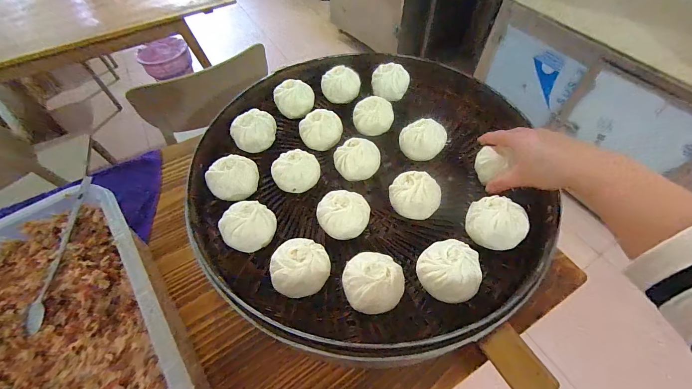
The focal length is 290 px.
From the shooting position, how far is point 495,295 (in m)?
0.336

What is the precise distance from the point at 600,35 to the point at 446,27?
0.770m

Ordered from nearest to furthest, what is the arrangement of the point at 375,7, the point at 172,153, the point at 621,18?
the point at 172,153 < the point at 621,18 < the point at 375,7

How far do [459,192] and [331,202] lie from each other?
19.0 centimetres

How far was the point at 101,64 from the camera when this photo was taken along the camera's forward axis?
6.090 ft

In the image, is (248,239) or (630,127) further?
(630,127)

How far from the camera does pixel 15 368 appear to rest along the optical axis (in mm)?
311

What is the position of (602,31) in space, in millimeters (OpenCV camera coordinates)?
(962, -612, 1106)

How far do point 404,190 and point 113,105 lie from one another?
8.168 ft

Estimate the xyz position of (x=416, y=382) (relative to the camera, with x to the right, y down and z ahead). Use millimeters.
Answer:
(83, 220, 346)

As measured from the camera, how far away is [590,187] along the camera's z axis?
288mm

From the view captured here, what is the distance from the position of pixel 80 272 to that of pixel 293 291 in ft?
0.820

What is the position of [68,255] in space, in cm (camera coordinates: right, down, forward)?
(-32.4, 7.1, 34.4)

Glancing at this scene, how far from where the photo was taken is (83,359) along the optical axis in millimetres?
312

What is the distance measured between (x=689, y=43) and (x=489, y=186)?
1.139m

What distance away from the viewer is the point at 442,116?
52.2 cm

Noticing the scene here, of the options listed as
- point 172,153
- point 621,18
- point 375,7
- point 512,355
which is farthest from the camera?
point 375,7

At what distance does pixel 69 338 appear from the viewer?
0.319 meters

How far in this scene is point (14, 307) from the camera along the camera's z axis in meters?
0.323

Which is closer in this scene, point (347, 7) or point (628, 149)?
point (628, 149)

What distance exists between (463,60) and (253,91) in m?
1.619

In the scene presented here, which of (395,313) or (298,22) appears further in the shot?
(298,22)

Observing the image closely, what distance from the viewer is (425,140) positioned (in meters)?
0.429
